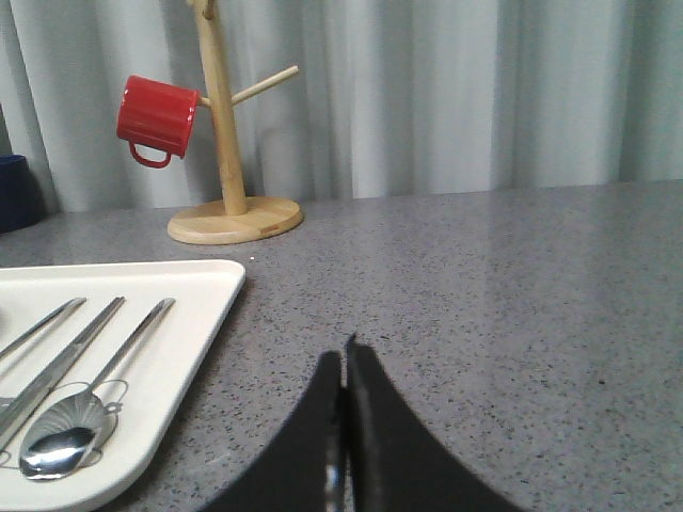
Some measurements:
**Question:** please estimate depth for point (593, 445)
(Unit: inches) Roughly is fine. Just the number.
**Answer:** 10

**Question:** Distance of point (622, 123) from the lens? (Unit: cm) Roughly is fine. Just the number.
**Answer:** 65

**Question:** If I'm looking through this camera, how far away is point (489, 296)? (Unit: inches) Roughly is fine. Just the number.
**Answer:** 15

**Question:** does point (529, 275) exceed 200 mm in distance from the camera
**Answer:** yes

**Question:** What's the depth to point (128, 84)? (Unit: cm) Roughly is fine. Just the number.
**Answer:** 50

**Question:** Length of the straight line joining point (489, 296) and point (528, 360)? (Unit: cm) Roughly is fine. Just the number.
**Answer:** 9

